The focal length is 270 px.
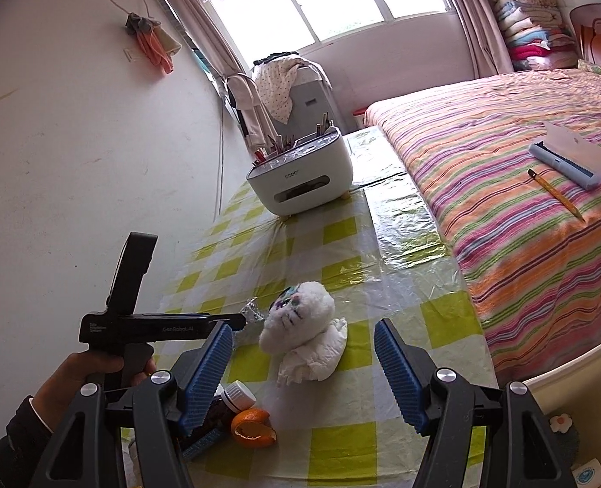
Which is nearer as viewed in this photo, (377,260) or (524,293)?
(524,293)

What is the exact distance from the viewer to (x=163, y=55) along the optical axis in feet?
2.977

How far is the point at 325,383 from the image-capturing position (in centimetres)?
22.7

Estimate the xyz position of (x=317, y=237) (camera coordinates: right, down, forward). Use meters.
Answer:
(0.029, -0.011, 0.451)

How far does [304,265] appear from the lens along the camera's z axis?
0.401 meters

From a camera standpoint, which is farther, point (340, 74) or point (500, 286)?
point (340, 74)

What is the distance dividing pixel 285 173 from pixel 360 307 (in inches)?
11.48

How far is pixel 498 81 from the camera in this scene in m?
0.874

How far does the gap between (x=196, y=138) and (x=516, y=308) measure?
4.436 ft

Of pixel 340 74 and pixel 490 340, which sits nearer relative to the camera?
pixel 490 340

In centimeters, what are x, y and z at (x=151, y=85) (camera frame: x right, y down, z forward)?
(-68.1, -73.3, 91.9)

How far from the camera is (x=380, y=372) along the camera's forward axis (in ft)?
0.694

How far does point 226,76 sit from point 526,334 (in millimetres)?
1896

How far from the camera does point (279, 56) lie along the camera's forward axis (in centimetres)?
180.8

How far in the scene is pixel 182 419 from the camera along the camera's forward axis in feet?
0.200

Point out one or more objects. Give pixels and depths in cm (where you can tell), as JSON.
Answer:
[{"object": "crumpled tissue", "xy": [316, 360], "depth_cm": 21.9}, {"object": "white desk organiser", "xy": [303, 173], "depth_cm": 47.5}, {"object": "dark medicine bottle", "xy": [228, 407], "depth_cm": 21.2}, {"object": "plush toy", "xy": [297, 316], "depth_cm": 22.9}, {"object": "pencil", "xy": [557, 195]}, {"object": "pack", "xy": [254, 308], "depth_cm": 34.8}]

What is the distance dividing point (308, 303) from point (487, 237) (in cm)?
24.3

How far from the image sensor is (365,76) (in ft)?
7.186
